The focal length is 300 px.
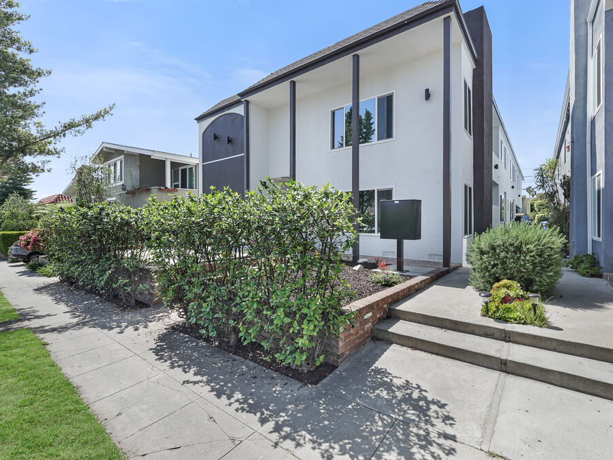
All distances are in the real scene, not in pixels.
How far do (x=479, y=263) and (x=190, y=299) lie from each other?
199 inches

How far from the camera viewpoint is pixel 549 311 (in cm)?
429

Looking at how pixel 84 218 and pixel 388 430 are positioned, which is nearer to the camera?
pixel 388 430

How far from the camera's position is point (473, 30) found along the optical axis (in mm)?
10421

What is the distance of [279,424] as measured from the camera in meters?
2.62

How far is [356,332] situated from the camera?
12.9 ft

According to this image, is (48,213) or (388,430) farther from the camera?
(48,213)

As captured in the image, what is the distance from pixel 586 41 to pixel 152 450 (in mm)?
13167

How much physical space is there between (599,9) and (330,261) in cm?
922

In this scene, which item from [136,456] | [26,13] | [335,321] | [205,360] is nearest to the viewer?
[136,456]

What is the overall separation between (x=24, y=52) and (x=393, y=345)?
30.4ft

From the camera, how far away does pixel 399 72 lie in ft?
31.7

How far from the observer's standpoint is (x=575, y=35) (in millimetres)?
8578

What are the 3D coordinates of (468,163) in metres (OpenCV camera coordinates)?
(5.27, -2.16, 9.53)

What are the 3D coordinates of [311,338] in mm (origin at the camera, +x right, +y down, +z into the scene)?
(70, 1257, 3428)

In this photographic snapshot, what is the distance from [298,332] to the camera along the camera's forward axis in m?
3.47

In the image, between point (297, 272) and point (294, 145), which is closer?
point (297, 272)

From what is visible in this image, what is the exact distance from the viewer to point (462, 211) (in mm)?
8338

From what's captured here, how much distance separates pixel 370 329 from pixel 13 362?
15.4 ft

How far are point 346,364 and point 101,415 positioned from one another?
8.29 feet

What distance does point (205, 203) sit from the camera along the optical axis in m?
4.25

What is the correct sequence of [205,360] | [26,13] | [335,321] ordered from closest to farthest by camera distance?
[335,321], [205,360], [26,13]

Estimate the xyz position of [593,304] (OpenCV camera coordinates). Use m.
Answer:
(4.56, 1.19, 4.54)
